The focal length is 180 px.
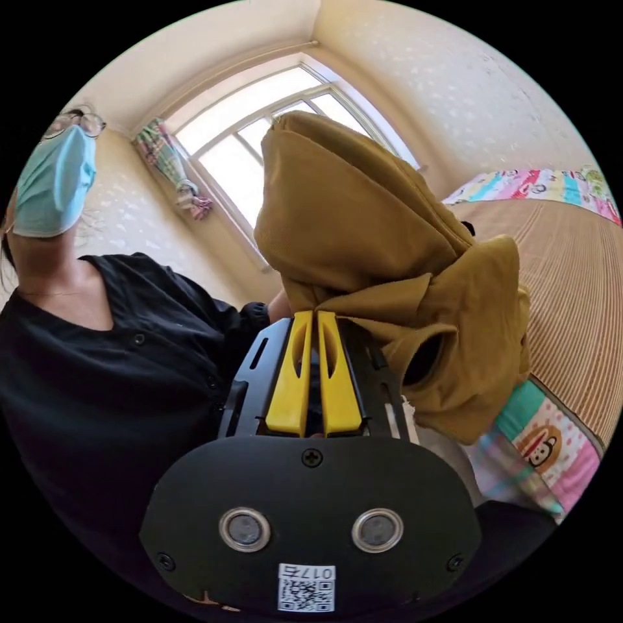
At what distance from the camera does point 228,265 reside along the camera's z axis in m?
1.308

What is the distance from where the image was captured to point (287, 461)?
43 mm

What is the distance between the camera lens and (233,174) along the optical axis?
3.865 feet

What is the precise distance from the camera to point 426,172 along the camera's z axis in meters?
1.120
